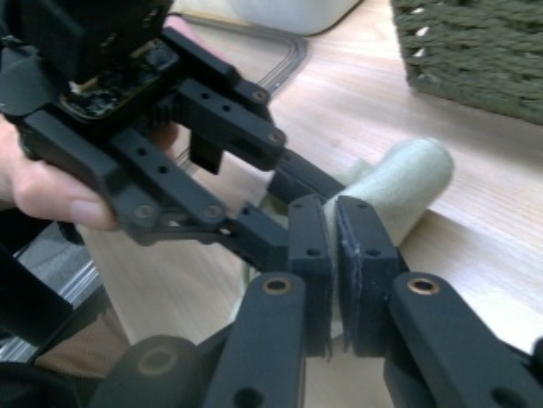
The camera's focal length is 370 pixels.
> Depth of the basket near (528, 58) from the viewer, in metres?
0.13
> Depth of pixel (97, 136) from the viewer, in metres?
0.14
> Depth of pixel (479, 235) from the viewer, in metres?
0.14
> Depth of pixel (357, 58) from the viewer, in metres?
0.24
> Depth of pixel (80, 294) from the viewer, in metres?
1.30
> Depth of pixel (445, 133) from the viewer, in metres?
0.17
